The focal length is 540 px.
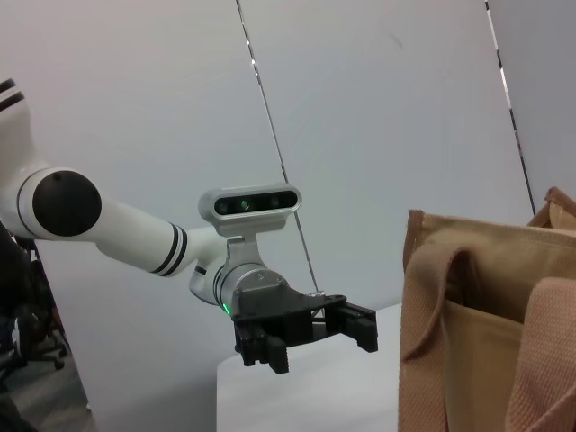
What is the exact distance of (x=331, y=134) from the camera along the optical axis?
3.144 ft

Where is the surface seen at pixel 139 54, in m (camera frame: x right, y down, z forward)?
(-0.247, -0.262, 0.882)

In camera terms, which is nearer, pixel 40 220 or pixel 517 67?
pixel 40 220

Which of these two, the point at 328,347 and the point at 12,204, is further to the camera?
the point at 328,347

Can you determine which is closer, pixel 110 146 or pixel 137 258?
pixel 137 258

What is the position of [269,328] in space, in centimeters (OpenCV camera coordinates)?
(-2.2, 9.9, 48.5)

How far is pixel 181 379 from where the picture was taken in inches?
37.47

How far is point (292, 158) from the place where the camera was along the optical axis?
95.0 cm

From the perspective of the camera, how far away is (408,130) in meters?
0.98

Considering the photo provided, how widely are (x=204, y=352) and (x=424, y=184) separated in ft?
1.63

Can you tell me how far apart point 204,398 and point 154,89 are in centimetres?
53.6

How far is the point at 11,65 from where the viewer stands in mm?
852

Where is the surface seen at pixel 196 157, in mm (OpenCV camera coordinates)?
(-164, -101, 916)

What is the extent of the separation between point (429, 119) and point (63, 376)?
243.3 centimetres

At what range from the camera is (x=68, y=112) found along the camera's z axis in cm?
87.4

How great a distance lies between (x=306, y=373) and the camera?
857 millimetres

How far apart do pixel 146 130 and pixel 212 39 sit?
0.606 ft

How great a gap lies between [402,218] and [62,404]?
2014mm

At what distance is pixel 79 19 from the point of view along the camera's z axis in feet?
2.83

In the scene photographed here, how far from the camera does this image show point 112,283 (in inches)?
35.73

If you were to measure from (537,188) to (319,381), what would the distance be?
21.62 inches
